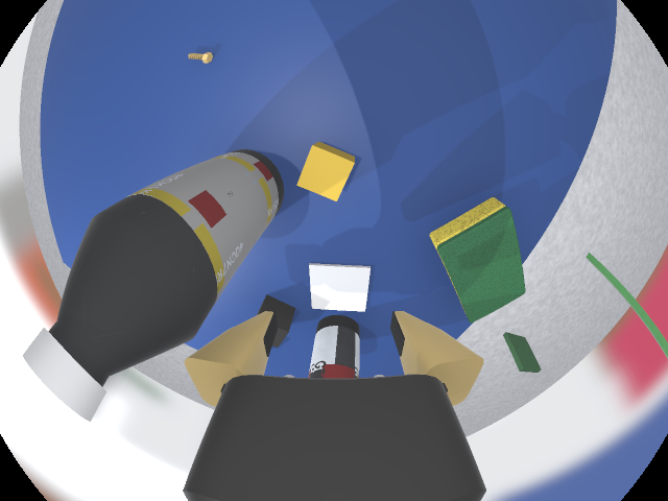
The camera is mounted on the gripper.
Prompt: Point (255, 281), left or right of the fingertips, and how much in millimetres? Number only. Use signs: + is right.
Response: -77

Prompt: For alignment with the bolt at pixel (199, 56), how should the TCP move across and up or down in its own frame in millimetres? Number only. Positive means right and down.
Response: (-99, -192)

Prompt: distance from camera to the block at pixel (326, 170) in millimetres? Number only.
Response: 137

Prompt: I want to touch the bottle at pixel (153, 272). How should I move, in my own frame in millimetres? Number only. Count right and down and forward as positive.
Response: (-55, -67, -77)

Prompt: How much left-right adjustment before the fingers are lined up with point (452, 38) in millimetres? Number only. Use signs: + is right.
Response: 82

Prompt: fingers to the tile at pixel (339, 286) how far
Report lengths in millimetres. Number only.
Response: 65

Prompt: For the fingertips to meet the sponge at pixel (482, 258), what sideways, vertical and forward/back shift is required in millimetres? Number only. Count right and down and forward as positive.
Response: (115, -36, 20)

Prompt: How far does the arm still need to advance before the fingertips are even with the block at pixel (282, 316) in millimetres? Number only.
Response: 60

